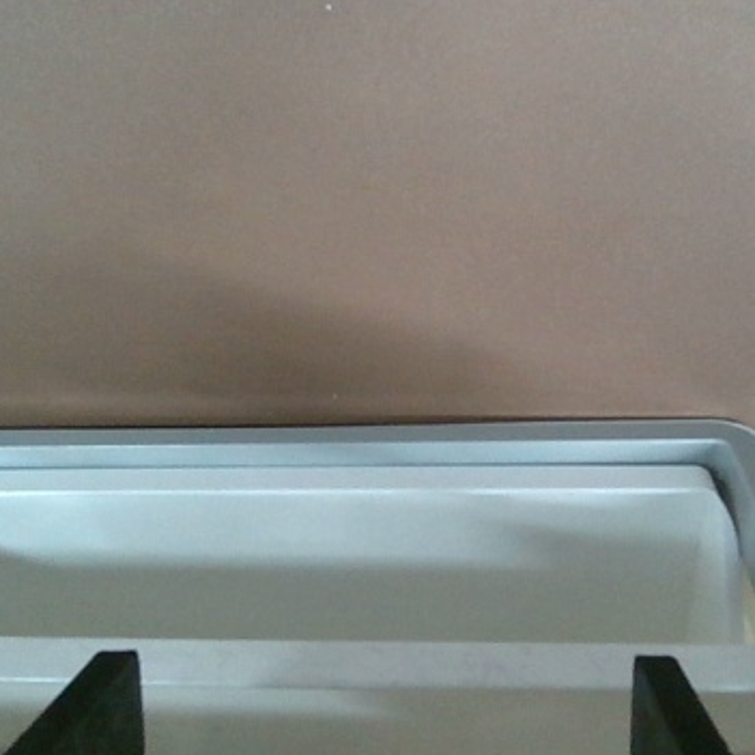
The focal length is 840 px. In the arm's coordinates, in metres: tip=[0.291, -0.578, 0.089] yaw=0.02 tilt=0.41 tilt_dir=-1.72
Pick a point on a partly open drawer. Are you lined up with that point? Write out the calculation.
Partly open drawer: pixel (392, 659)
Where the gripper would land: (393, 659)
Offset right in the picture ≈ -0.001 m
Offset up in the picture ≈ -0.002 m
Picture right, in the arm's axes = (cos(yaw), sin(yaw)) = (cos(0.02), sin(0.02)) = (1.000, 0.020)
Picture up, in the arm's axes = (-sin(yaw), cos(yaw)) = (-0.020, 1.000)
Move = offset right × picture right + offset up × picture up = -0.001 × (1.000, 0.020) + (-0.002) × (-0.020, 1.000) = (-0.001, -0.002) m
Target = tip + move = (0.291, -0.578) + (-0.001, -0.002) = (0.290, -0.580) m
Distance to move = √((-0.001)² + (-0.002)²) = 0.002 m
Lined up (within 0.02 m)? 0.002 < 0.02, so yes
